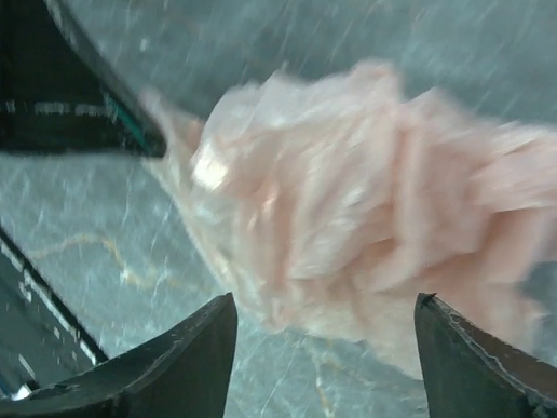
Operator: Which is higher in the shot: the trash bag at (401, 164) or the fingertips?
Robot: The trash bag at (401, 164) is higher in the shot.
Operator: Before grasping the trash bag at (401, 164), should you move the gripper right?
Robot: Yep
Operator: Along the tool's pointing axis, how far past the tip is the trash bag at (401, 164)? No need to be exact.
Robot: 3 in more.
